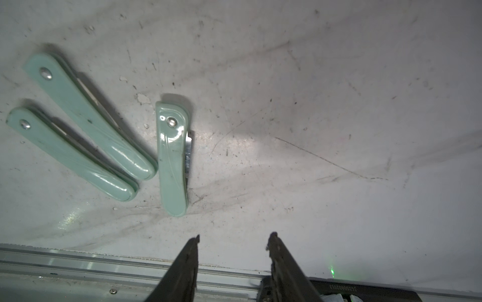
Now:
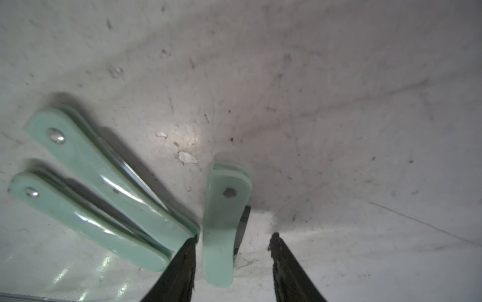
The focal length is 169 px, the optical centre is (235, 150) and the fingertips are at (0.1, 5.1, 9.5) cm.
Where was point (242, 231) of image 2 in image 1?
[189, 163]
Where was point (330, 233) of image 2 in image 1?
[255, 166]
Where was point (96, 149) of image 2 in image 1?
[75, 87]
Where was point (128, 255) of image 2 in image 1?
[101, 186]
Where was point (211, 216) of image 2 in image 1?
[161, 144]
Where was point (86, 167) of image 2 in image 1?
[68, 101]
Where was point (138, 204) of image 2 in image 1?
[106, 133]
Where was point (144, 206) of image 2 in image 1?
[112, 135]
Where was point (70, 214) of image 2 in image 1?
[55, 146]
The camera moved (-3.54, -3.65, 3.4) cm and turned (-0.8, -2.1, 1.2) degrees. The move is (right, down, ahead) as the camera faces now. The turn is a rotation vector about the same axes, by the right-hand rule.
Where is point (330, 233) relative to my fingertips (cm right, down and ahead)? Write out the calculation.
Match in image 1: (255, 166)
Lens distortion: small
Without the rotation = (255, 166) rotated by (0.8, 2.1, -1.2) degrees = (262, 163)
Disparity in y = 163 − 233 = -70 px
Pixels from centre = 163 − 150 = 13 px
Depth = (focal length × move down − pixels from centre × move ahead) / disparity = (169 × (-3.65) − 13 × 3.4) / (-70) = (-616.85 − 44.2) / (-70) = -661.05 / (-70) = 9.4 cm
Right of the camera ≈ 5.3 cm
Down from the camera ≈ 4.3 cm
From the fingertips = (right, down, depth) − fingertips = (5.3, 4.3, 9.4) − (0.1, 5.1, 9.5) = (5.2, -0.8, -0.1) cm
Would closing now pinch that exact spot? no
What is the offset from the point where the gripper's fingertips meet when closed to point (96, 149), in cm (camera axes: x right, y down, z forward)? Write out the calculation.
Match in image 1: (75, 87)
Lens distortion: small
Without the rotation = (75, 87) rotated by (0.8, 2.1, -1.2) degrees = (84, 90)
Disparity in y = 90 − 149 = -59 px
Pixels from centre = 90 − 150 = -60 px
Depth = (focal length × move down − pixels from centre × move ahead) / disparity = (169 × (-3.65) − (-60) × 3.4) / (-59) = (-616.85 − (-204)) / (-59) = -412.85 / (-59) = 7.0 cm
Right of the camera = (x − centre x) × depth / focal length = (96 − 235) × 7.0 / 169 = -5.8 cm
Down from the camera = (y − centre y) × depth / focal length = (149 − 150) × 7.0 / 169 = 0.0 cm
From the fingertips = (right, down, depth) − fingertips = (-5.8, 0.0, 7.0) − (0.1, 5.1, 9.5) = (-5.9, -5.1, -2.5) cm
Would closing now pinch that exact spot? no
